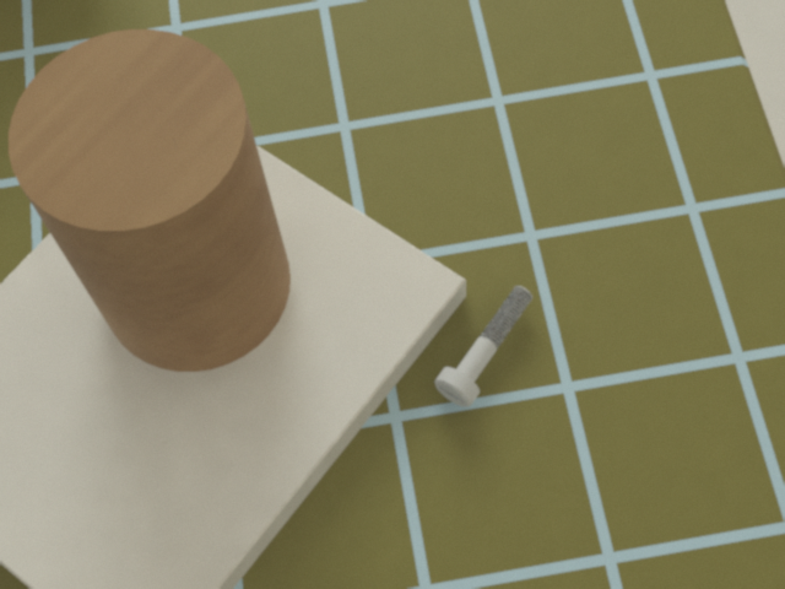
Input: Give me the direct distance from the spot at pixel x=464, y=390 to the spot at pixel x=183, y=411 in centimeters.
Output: Approx. 6 cm.
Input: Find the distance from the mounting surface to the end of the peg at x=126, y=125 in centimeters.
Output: Approx. 7 cm.
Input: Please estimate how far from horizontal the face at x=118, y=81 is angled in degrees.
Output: Approx. 0 deg.
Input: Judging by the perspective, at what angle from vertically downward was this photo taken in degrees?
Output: Approx. 26 deg.
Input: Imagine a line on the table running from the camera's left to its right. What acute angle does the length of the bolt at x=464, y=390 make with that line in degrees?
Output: Approx. 55 deg.
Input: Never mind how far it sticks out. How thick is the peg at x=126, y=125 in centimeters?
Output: Approx. 4 cm.
